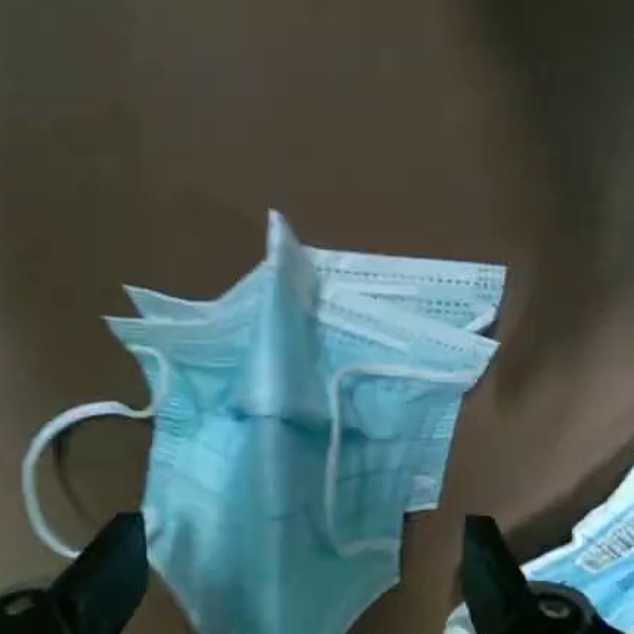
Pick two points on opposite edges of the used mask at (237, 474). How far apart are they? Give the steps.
Actual size ≈ 10.3 cm
Edges: (169, 584), (353, 289)
Size in pixels = √((353 - 169)² + (584 - 289)²) = 348 px
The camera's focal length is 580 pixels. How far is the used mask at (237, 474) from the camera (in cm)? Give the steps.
Distance = focal length · actual size / size in pixels = 580 · 10.3 / 348 = 17.2 cm
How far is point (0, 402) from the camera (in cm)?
17.1
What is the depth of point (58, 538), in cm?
19.5
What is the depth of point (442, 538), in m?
0.212
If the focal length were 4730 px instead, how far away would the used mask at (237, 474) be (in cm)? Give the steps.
Distance = focal length · actual size / size in pixels = 4730 · 10.3 / 348 = 140.0 cm
